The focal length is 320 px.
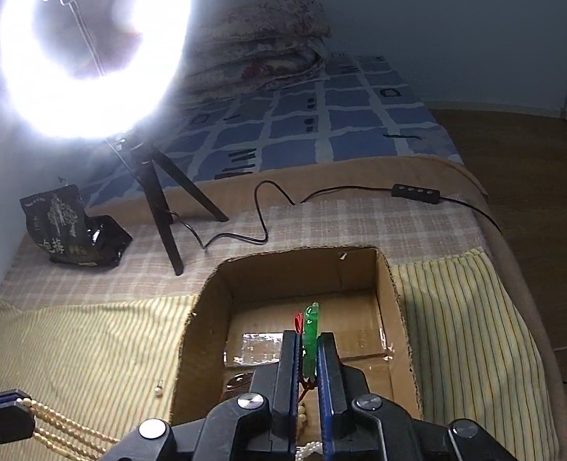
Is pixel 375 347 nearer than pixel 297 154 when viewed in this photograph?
Yes

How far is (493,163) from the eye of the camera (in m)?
1.035

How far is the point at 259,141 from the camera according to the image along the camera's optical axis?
0.714 metres

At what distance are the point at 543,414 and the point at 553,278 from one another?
67.7 centimetres

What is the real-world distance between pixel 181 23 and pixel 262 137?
0.482 meters

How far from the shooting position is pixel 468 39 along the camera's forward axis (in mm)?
1182

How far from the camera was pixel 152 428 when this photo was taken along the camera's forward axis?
0.063 metres

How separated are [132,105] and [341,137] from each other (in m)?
0.443

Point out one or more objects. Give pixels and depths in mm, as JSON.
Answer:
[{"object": "green pendant", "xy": [311, 336], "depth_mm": 115}]

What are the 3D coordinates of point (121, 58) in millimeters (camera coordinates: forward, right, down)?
(273, -176, -189)

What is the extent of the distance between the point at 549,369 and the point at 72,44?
62.1 cm

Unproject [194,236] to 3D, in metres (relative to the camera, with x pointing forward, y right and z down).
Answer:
(0.467, -0.136, 0.007)

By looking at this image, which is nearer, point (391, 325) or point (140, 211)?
point (391, 325)

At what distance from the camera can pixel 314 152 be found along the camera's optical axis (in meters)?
0.614

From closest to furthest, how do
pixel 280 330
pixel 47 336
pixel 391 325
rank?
pixel 391 325
pixel 280 330
pixel 47 336

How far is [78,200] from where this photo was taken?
0.398 meters

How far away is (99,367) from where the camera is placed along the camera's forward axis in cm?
31.6

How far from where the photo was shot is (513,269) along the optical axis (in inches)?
12.08
